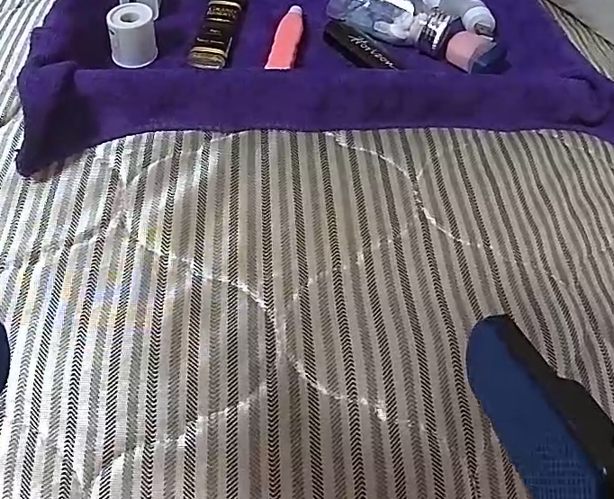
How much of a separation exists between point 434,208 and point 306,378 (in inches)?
4.54

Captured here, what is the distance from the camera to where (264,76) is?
0.27 meters

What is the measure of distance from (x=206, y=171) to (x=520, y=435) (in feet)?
0.73

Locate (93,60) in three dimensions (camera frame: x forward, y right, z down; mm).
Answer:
(299, -127, -111)

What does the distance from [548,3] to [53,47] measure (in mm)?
412

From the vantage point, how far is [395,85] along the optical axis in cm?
28.5

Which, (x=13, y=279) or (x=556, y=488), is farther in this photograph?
(x=13, y=279)

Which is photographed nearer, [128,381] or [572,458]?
[572,458]

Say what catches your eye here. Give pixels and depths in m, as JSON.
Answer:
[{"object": "striped quilt", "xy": [247, 256], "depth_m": 0.256}, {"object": "black-and-gold tube", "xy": [215, 31], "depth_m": 0.326}, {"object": "pink pen-like stick", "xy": [287, 36], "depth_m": 0.328}, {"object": "purple towel", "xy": [319, 112], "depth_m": 0.294}, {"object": "white cylindrical roll", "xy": [130, 31], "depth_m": 0.294}]

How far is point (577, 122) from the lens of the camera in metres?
0.32

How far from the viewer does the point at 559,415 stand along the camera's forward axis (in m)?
0.08

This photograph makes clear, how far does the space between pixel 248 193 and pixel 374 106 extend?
0.09 m

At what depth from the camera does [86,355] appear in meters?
0.22

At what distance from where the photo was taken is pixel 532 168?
1.011ft

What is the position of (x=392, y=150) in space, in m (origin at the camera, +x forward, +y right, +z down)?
(0.303, 0.048, -0.054)

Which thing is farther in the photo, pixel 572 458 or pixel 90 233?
pixel 90 233

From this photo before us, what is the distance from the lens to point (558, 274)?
269 mm

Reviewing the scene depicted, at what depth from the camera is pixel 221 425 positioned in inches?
8.28
